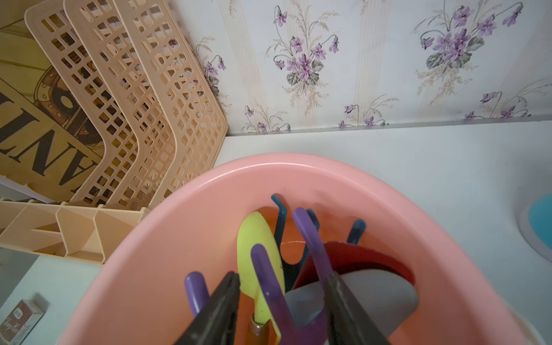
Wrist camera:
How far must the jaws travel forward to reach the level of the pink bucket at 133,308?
1.4 cm
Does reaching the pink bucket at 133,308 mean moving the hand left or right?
Left
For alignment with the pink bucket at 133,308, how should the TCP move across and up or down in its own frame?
Left by 9.8 cm, down by 4.6 cm
